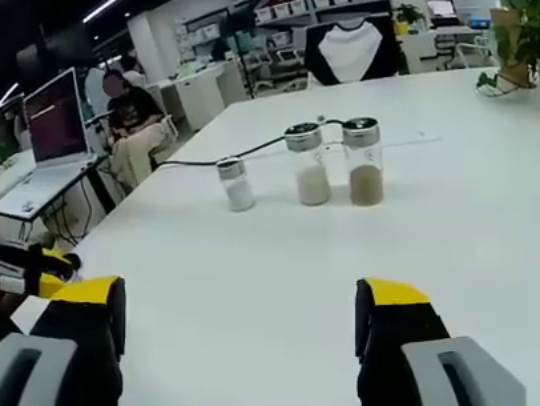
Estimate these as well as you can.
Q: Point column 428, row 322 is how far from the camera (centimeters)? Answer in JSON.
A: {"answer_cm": 7.4}
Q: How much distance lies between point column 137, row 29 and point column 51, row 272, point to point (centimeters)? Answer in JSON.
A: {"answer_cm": 595.7}
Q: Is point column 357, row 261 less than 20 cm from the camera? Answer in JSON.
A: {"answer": false}
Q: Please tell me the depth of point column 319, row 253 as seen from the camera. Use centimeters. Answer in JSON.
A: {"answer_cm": 36.5}
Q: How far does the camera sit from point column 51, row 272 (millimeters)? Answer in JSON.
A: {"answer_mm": 285}
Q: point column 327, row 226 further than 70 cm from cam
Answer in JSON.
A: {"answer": false}
